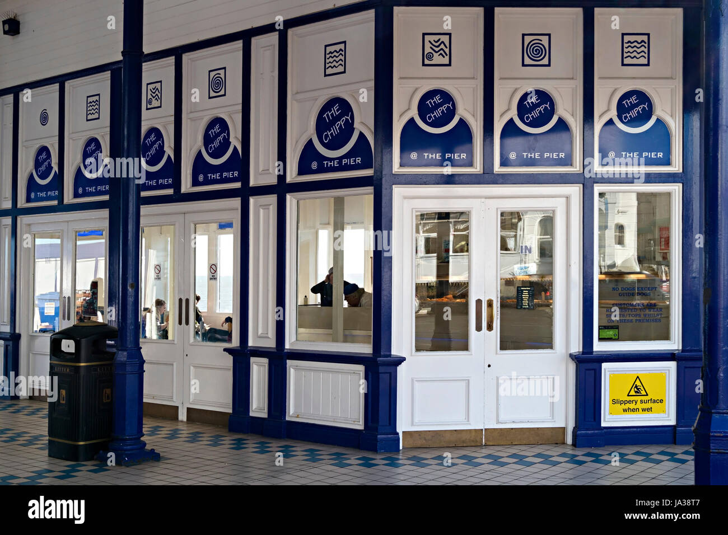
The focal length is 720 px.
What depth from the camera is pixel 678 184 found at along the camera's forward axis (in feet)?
22.4

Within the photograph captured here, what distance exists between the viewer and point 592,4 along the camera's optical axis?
265 inches

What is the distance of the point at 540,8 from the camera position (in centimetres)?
674

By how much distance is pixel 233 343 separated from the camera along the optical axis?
306 inches

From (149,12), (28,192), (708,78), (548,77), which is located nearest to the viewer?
(708,78)

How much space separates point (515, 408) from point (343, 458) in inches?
66.2

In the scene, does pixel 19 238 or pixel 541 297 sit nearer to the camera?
pixel 541 297

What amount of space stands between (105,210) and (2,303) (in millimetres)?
2445

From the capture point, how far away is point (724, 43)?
13.3 ft

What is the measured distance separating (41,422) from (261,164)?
3.87 m

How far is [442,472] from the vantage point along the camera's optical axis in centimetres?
583

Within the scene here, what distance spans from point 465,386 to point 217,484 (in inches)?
97.1

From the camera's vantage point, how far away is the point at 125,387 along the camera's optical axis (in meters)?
6.19

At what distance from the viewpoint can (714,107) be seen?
13.3ft

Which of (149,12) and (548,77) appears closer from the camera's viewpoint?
(548,77)

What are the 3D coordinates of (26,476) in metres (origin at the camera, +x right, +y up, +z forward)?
(-2.67, -1.66, 5.71)

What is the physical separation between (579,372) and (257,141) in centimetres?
397

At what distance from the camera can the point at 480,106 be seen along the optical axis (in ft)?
22.1

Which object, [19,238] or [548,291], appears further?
[19,238]

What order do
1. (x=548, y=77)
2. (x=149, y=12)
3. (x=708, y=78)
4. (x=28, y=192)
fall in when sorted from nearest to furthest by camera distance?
(x=708, y=78) < (x=548, y=77) < (x=149, y=12) < (x=28, y=192)

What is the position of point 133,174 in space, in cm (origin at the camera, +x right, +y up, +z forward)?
(-198, 80, 619)

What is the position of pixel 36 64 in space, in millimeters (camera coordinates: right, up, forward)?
(-4478, 2777, 9859)
